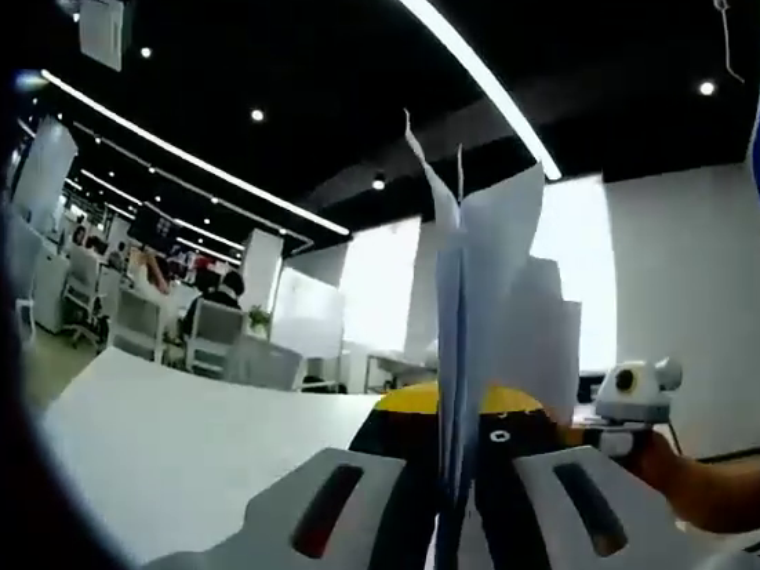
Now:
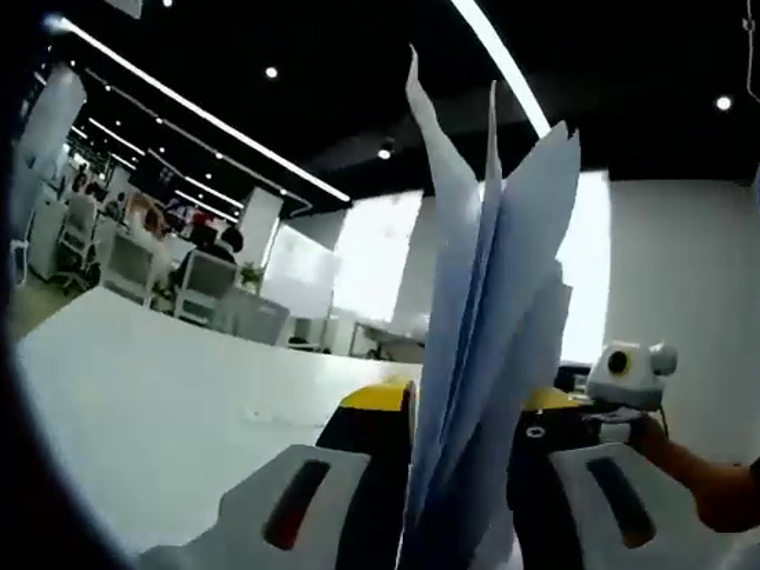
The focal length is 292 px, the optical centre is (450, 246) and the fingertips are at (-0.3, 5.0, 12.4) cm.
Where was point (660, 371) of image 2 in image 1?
[665, 387]
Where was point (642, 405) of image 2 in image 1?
[648, 419]
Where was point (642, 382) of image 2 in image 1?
[648, 398]
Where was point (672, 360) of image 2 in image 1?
[677, 376]
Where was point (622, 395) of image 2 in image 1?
[630, 411]
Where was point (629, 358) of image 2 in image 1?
[636, 375]
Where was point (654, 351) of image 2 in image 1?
[659, 367]
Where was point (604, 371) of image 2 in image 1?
[612, 390]
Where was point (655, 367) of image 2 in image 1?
[661, 383]
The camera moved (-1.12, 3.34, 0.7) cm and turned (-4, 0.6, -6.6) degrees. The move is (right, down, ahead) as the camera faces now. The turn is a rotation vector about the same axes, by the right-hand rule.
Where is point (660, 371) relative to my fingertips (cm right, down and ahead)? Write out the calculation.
In image 1: (665, 387)
Lens distortion: too large to triangulate
Estimated depth ≈ 21.5 cm
Right of the camera ≈ 20.9 cm
Down from the camera ≈ 12.5 cm
From the fingertips = (right, down, depth) - fingertips = (20.9, 12.5, 21.5) - (-0.3, 5.0, 12.4) = (21.2, 7.5, 9.1) cm
Between the fingers? no
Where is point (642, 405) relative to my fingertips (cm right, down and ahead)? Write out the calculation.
In image 1: (648, 419)
Lens distortion: too large to triangulate
Estimated depth ≈ 20.8 cm
Right of the camera ≈ 18.7 cm
Down from the camera ≈ 15.5 cm
From the fingertips = (right, down, depth) - fingertips = (18.7, 15.5, 20.8) - (-0.3, 5.0, 12.4) = (19.0, 10.5, 8.4) cm
Between the fingers? no
